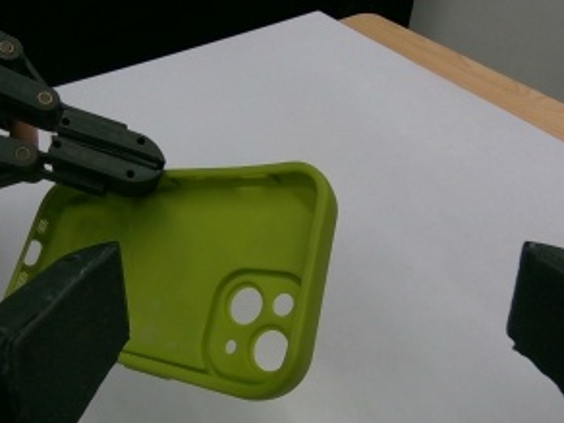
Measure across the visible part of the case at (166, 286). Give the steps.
Physical span ≈ 7.5 cm
Edges: (151, 374), (186, 171)
Span in pixels = sqrt((186 - 151)^2 + (374 - 171)^2) = 206 px
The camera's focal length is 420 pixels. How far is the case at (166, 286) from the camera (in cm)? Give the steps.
Distance = focal length * physical span / span in pixels = 420 * 7.5 / 206 = 15.3 cm
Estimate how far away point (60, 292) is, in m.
0.07
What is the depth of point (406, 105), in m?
0.44
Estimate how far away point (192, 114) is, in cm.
43.9
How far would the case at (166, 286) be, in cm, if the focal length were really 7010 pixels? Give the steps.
Distance = focal length * physical span / span in pixels = 7010 * 7.5 / 206 = 255.2 cm
